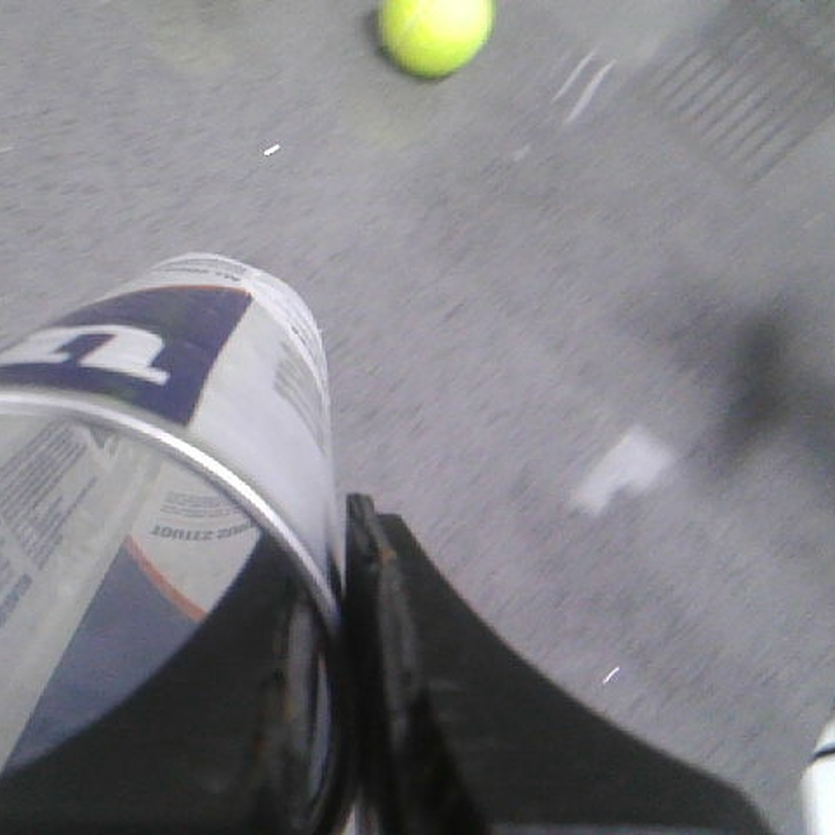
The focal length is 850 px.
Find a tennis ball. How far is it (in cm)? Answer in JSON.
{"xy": [428, 35], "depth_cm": 51.4}
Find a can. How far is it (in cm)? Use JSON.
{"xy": [54, 569], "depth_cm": 16.3}
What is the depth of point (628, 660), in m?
0.363
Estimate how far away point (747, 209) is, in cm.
59.5
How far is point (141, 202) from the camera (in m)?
0.400
